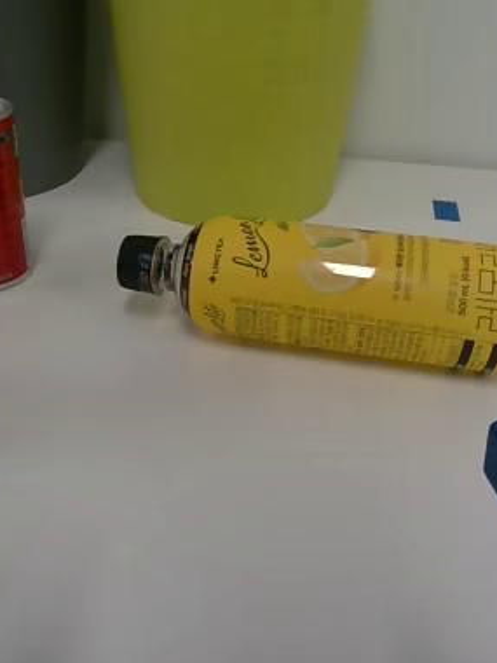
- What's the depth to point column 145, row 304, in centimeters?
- 40 cm
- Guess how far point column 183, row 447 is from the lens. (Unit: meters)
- 0.30 m
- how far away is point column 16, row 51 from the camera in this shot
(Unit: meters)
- 0.45 m
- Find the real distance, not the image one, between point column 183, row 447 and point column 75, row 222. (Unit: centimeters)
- 24 cm
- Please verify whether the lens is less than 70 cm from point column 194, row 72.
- Yes
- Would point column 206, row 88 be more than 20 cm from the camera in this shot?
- Yes
